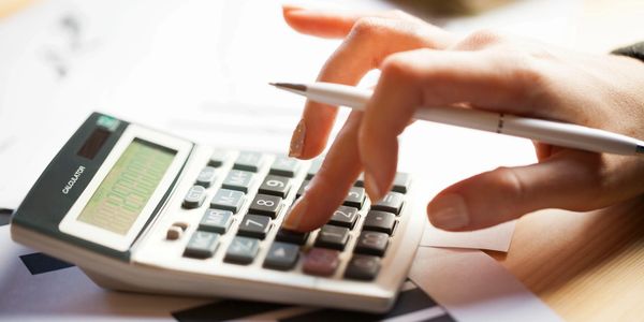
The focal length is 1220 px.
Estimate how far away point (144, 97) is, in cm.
53.7
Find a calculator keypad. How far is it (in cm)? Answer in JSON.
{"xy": [265, 206], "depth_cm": 41.3}
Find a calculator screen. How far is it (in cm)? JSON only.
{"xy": [128, 187], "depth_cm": 41.7}
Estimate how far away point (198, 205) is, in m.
0.42
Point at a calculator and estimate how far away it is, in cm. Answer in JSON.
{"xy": [210, 222], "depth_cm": 40.4}
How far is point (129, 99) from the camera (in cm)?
53.5
